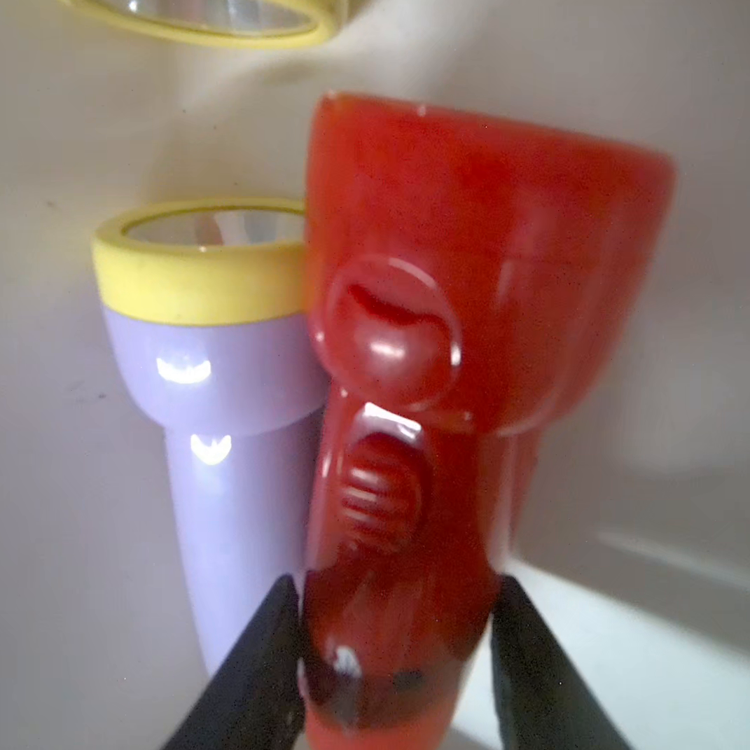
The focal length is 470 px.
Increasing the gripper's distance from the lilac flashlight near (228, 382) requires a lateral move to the right.
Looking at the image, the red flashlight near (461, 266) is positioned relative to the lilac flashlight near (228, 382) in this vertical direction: up.
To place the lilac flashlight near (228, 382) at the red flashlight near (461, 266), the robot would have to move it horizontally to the right in the image.
